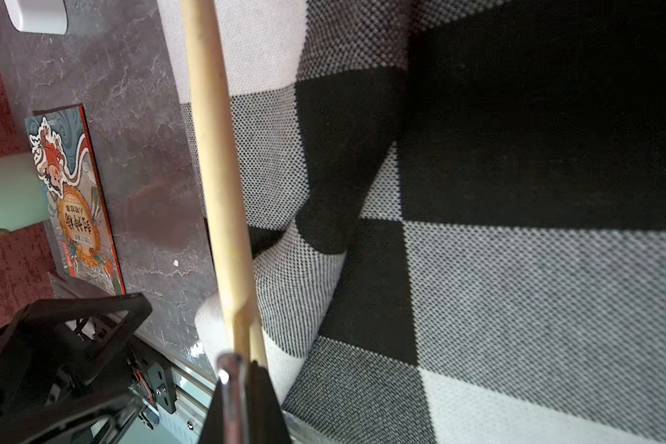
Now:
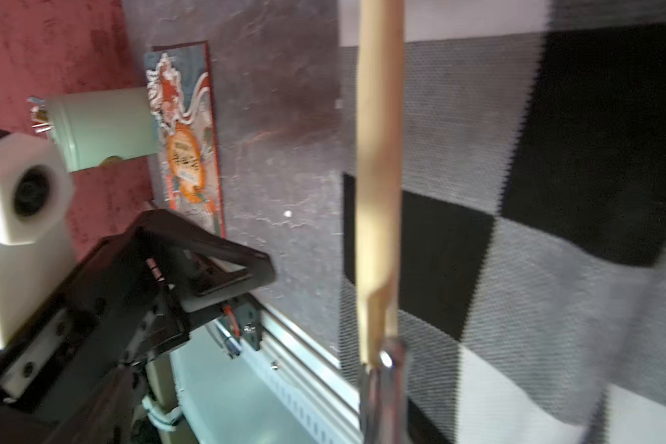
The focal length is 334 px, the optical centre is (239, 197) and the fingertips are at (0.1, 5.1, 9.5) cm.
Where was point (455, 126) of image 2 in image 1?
[269, 165]
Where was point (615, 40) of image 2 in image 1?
[338, 87]
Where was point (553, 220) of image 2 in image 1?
[337, 237]
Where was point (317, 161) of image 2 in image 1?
[190, 209]
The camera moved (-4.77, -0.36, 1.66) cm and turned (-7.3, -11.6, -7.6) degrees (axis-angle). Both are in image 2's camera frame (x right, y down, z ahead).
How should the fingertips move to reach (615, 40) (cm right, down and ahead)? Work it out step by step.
In image 1: (338, 87)
Lens distortion: small
With the camera's turn undone = (338, 87) rotated by (7.3, 11.6, 7.6) degrees = (445, 46)
Parallax in x = 445 − 615 = -170 px
Pixels from centre = 445 − 239 = 206 px
Depth = (focal length × move right − pixels from centre × move ahead) ÷ parallax = (334 × (-4.77) − 206 × 1.66) ÷ (-170) = (-1593.18 − 341.96) ÷ (-170) = -1935.14 ÷ (-170) = 11.4 cm
Right of the camera ≈ 12.9 cm
Down from the camera ≈ -5.0 cm
Offset = (right, down, depth) − fingertips = (12.9, -5.0, 11.4) − (0.1, 5.1, 9.5) = (12.8, -10.1, 1.9) cm
Would the fingertips close on that exact spot? no
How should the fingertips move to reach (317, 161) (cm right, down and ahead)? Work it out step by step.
In image 1: (190, 209)
Lens distortion: small
With the camera's turn undone = (190, 209) rotated by (7.3, 11.6, 7.6) degrees = (259, 164)
Parallax in x = 259 − 317 = -58 px
Pixels from centre = 259 − 239 = 20 px
Depth = (focal length × move right − pixels from centre × move ahead) ÷ parallax = (334 × (-4.77) − 20 × 1.66) ÷ (-58) = (-1593.18 − 33.2) ÷ (-58) = -1626.38 ÷ (-58) = 28.0 cm
Right of the camera ≈ 6.5 cm
Down from the camera ≈ -2.8 cm
Offset = (right, down, depth) − fingertips = (6.5, -2.8, 28.0) − (0.1, 5.1, 9.5) = (6.4, -7.9, 18.5) cm
Would the fingertips close on that exact spot? no
